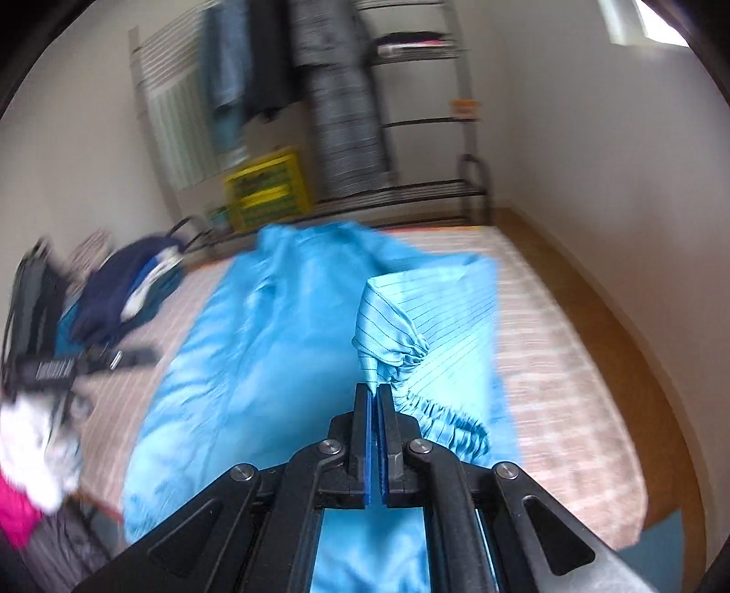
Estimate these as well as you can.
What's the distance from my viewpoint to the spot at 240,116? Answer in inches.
28.6 inches

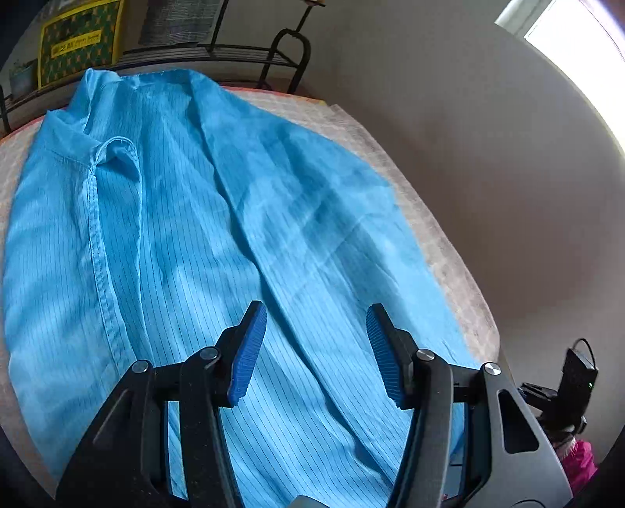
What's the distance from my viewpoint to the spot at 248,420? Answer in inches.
5.0 inches

